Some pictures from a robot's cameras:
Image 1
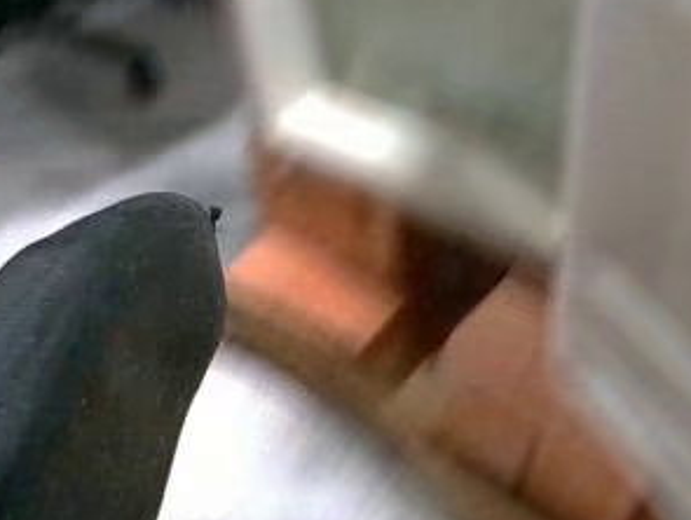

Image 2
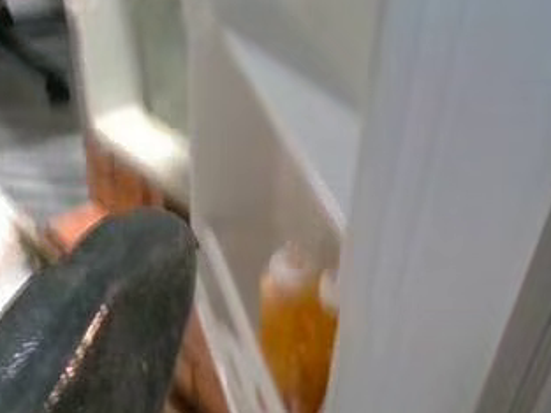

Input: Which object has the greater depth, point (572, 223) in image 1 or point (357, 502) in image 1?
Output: Probably point (357, 502) in image 1.
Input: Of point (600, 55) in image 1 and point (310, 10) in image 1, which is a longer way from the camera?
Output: Point (310, 10) in image 1 is the more distant one.
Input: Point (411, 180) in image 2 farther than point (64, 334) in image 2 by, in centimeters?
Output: Roughly 20.4 cm farther from the camera.
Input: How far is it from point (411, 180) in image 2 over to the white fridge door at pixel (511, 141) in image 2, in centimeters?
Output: It comes to 4.1 cm.
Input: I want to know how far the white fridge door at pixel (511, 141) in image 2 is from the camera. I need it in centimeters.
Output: It's 26.5 cm away.
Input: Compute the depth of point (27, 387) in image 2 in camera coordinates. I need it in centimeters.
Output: Around 6.4 cm.
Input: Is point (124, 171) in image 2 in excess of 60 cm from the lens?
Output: yep
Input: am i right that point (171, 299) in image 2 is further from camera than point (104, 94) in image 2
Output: nope
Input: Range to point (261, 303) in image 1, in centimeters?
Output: That's 107.4 cm.
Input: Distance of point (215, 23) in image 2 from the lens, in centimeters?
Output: 57.6 cm from the camera.
